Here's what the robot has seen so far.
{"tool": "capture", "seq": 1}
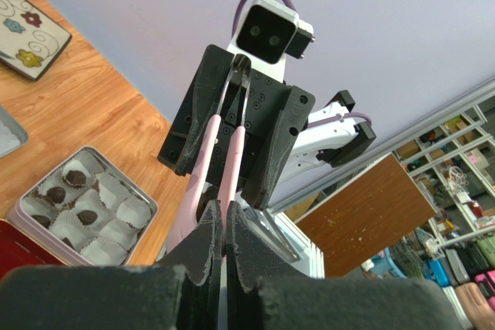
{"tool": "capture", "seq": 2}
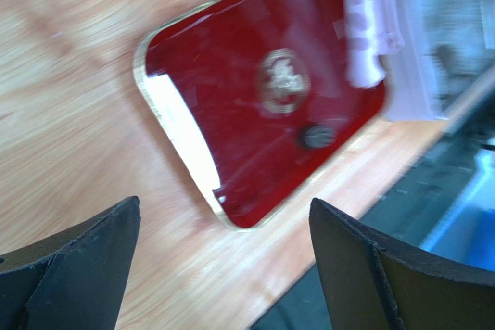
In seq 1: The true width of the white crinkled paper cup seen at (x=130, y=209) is 5.9 cm.
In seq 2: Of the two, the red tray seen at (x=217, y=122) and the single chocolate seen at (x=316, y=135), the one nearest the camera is the red tray.
